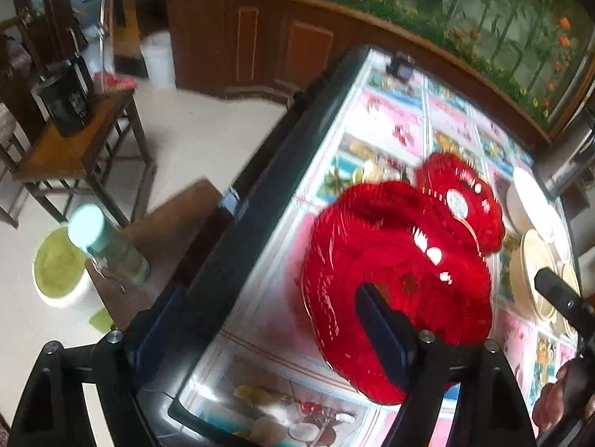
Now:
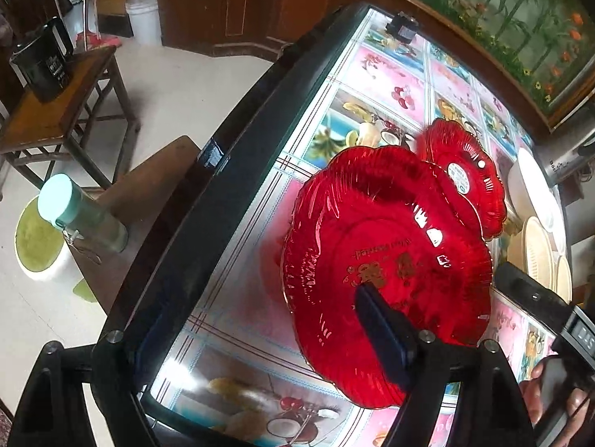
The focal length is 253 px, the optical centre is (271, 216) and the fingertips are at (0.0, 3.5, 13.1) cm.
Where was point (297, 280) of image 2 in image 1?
[315, 297]
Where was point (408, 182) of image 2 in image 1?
[408, 211]
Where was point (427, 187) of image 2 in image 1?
[426, 214]
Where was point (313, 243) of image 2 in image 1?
[327, 266]
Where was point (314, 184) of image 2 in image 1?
[326, 216]
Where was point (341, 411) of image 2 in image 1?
[356, 415]
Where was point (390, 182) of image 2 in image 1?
[392, 212]
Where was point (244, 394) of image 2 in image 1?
[267, 400]
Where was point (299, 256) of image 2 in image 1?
[315, 277]
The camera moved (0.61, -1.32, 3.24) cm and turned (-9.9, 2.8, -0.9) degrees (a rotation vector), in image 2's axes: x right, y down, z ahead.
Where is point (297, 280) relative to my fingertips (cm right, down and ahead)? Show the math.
In image 1: (315, 297)
Lens distortion: too large to triangulate
Estimated depth ≈ 16.2 cm
Right of the camera ≈ 1.8 cm
Down from the camera ≈ 4.2 cm
From the fingertips = (right, down, depth) - fingertips = (1.8, 4.2, 16.2) - (0.0, 3.5, 13.1) = (1.8, 0.7, 3.1) cm
Would the fingertips close on that exact spot? no
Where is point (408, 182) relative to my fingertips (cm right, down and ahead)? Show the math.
In image 1: (408, 211)
Lens distortion: too large to triangulate
Estimated depth ≈ 21.6 cm
Right of the camera ≈ 13.2 cm
Down from the camera ≈ -3.2 cm
From the fingertips = (right, down, depth) - fingertips = (13.2, -3.2, 21.6) - (0.0, 3.5, 13.1) = (13.2, -6.7, 8.5) cm
Would the fingertips close on that exact spot? no
